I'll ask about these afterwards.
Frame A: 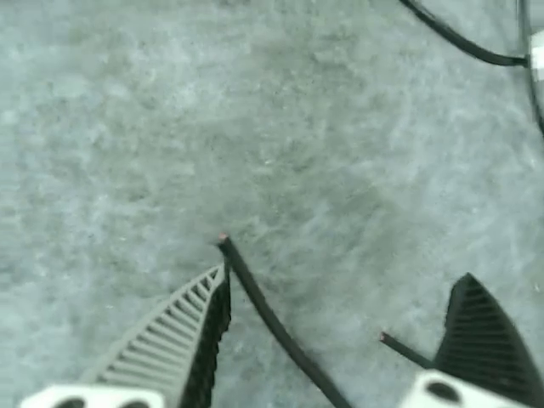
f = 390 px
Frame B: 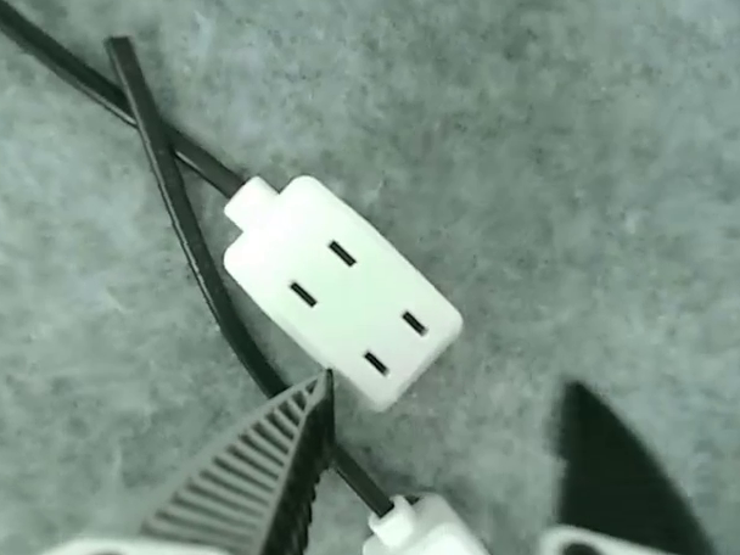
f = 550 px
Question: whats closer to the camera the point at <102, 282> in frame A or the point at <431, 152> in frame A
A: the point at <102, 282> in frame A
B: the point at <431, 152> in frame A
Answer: A

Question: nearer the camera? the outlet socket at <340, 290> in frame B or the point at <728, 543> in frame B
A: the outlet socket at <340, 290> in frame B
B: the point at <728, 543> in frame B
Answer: A

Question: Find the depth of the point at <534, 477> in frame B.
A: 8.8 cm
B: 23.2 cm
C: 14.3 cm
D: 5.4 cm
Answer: C

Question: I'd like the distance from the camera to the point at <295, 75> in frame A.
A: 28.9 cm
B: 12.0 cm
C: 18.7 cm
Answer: B

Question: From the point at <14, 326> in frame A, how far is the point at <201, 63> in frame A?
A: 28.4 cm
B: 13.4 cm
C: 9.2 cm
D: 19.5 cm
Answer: C

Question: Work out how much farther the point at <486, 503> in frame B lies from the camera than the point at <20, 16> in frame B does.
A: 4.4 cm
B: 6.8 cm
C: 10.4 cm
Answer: A

